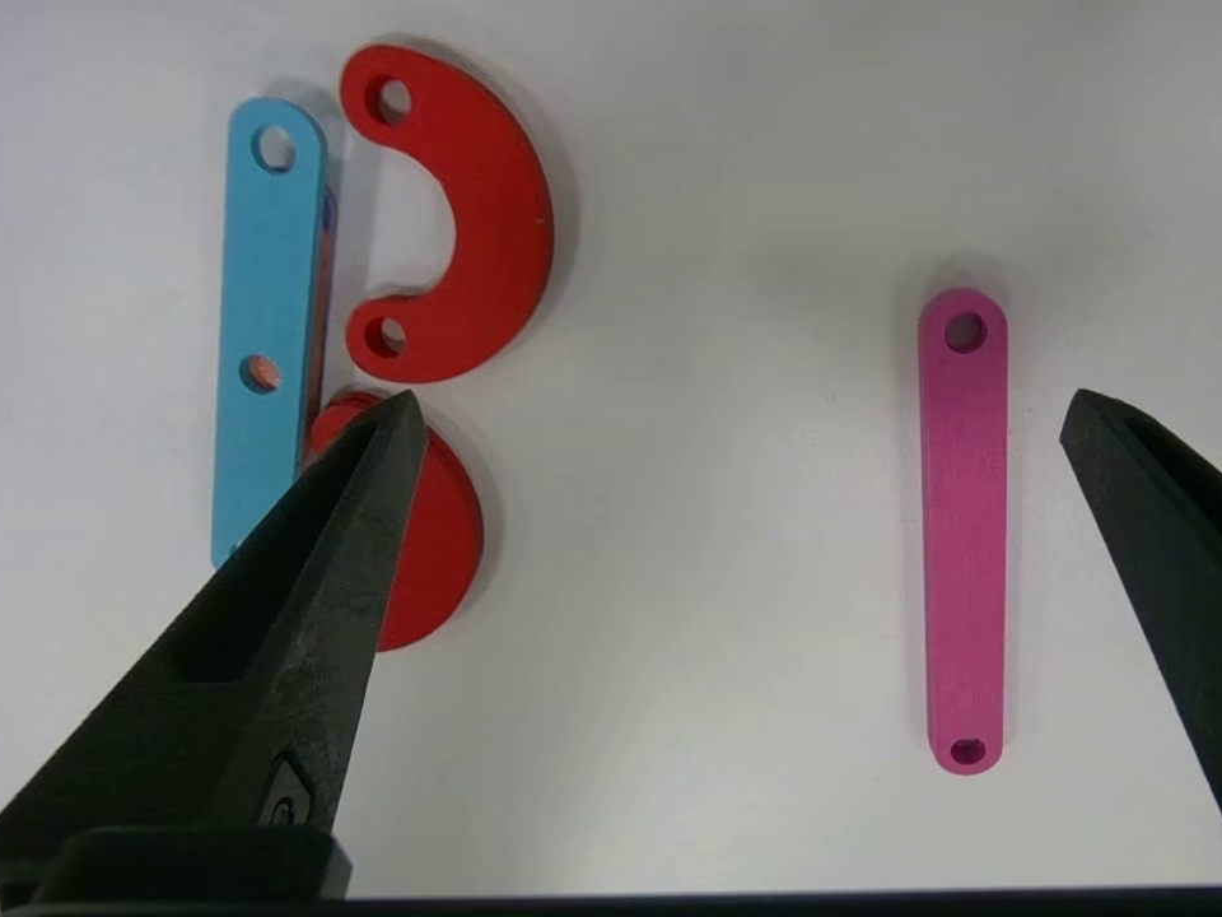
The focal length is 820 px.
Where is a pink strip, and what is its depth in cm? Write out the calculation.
Position in the image: (964, 529)
Endpoints: (920, 531), (1008, 530)
Apparent size = sqrt((1008 - 920)**2 + (531 - 530)**2) = 88 px
Real size ~ 2.0 cm
Depth = focal length * real size / apparent size = 820 * 2.0 / 88 = 18.6 cm
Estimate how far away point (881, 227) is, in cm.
17.6
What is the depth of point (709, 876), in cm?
24.7
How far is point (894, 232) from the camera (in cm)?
17.6
